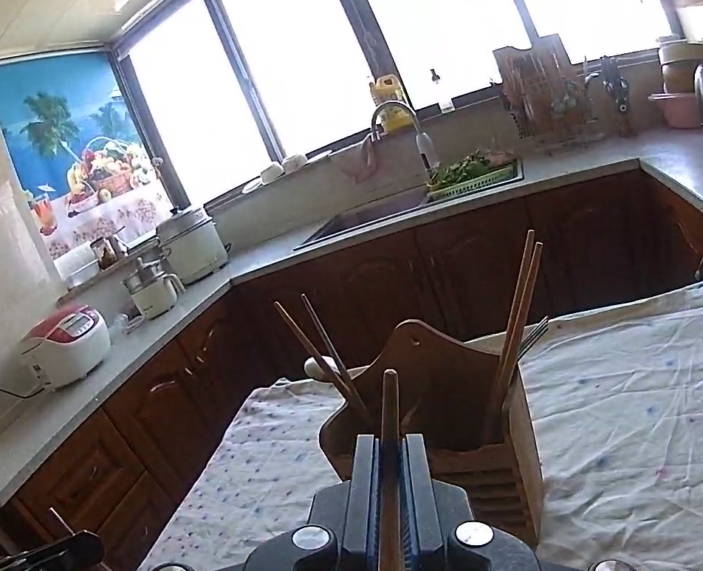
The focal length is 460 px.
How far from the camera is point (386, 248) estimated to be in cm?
140.1

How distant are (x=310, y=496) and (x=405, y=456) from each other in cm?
41.2

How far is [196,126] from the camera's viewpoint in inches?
89.61

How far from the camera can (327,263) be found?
1.489 meters

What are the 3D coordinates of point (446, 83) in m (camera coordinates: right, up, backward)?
(0.389, 0.874, -1.784)

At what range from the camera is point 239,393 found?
5.057ft

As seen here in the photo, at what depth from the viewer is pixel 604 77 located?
1.268 m

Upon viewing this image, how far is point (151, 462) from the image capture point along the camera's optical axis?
1137 millimetres

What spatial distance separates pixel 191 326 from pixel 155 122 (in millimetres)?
1515

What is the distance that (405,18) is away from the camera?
5.726ft

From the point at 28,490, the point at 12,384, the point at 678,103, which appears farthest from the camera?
the point at 12,384

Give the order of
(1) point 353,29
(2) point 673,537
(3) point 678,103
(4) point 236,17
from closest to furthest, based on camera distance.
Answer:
(2) point 673,537 < (3) point 678,103 < (1) point 353,29 < (4) point 236,17

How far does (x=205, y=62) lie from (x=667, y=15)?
219.5 cm

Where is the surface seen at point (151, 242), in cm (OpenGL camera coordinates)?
(-98.7, 22.6, -208.7)

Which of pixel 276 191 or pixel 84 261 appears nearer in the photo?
pixel 84 261

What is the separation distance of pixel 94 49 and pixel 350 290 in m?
2.074

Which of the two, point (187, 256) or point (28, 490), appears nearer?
point (28, 490)

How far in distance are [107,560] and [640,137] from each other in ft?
6.643

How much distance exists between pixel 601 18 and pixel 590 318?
1.643 meters

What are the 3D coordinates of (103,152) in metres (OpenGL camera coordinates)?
(-1.268, 0.702, -2.016)

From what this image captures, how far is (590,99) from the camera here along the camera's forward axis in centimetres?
132.6

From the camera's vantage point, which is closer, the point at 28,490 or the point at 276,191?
the point at 28,490

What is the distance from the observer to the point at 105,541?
915 mm
